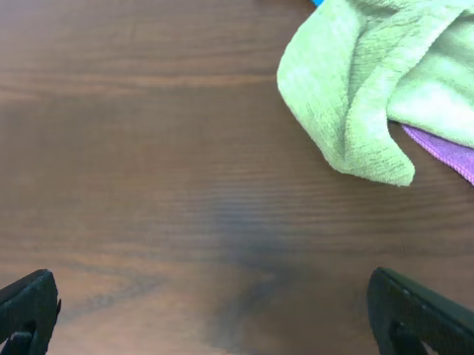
Q1. my fingertips and the green cloth seen at (391,60), less than 0.5 m apart?
A1. yes

